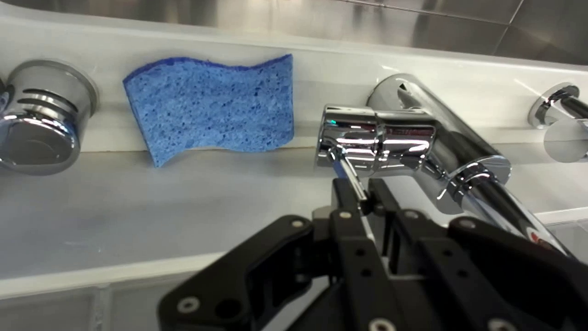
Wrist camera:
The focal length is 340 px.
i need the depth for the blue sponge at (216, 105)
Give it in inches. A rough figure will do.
It's roughly 9 in from the lens.

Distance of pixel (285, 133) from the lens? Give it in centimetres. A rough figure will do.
It's 25 cm away.

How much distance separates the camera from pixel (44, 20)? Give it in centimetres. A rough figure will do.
Roughly 19 cm from the viewpoint.

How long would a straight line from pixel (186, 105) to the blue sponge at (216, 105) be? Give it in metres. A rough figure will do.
Around 0.02 m.

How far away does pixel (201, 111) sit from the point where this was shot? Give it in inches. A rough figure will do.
Close to 9 in.

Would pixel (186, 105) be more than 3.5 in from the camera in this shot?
yes

